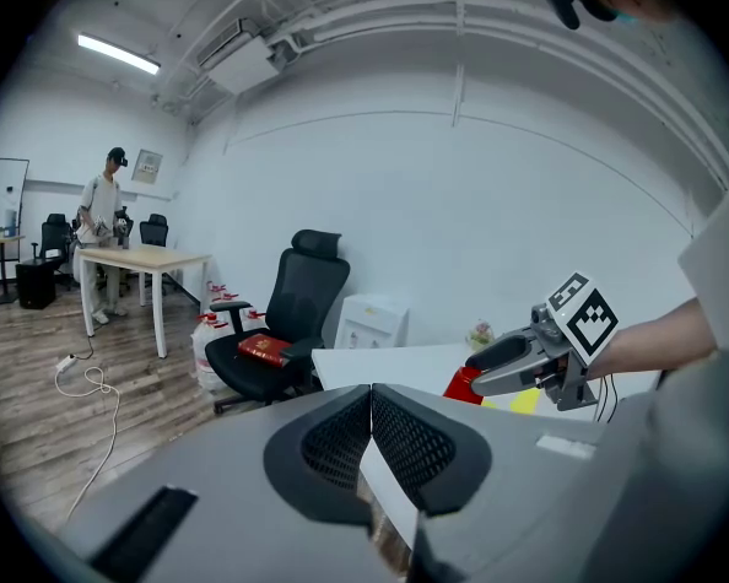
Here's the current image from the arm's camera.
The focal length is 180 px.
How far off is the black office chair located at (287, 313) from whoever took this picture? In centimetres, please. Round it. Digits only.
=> 113
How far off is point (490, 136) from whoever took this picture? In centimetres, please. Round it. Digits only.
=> 82
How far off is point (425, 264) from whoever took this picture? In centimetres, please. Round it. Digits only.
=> 105
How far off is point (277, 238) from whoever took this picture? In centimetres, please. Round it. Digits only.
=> 145
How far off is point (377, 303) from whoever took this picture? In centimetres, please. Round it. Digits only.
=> 91
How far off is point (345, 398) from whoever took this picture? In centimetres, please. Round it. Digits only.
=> 9
